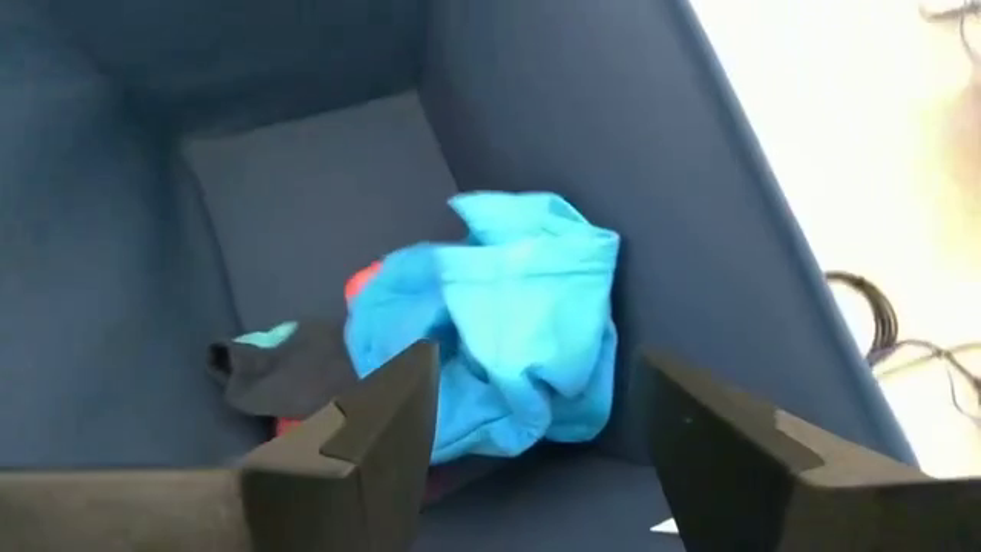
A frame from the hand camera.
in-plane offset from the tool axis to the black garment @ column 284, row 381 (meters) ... 0.151 left / 0.124 down
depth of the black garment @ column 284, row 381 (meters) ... 0.331
